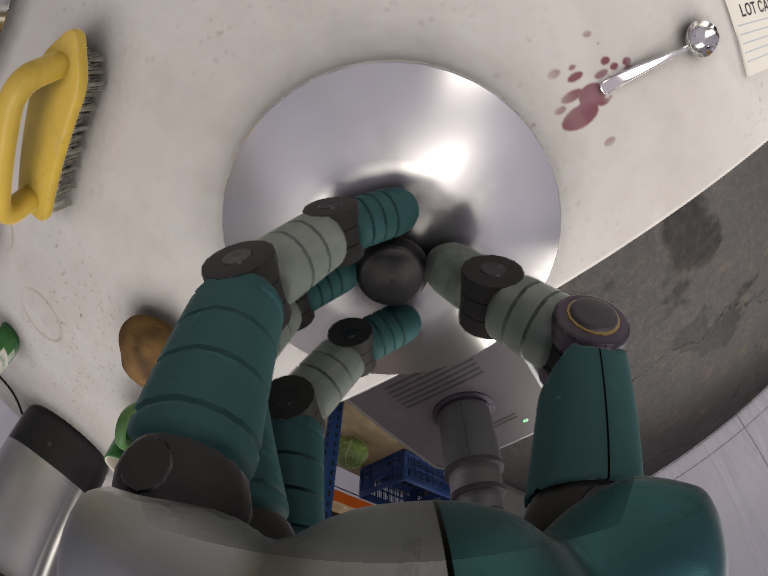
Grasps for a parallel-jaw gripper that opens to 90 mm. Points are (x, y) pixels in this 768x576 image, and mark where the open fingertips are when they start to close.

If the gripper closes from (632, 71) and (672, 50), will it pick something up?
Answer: No

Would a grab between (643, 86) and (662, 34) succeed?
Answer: No

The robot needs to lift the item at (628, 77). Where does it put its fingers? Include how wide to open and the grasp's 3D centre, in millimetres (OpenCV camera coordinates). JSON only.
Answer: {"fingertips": [[647, 41], [662, 76]], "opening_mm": 28, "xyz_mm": [192, -162, 156]}

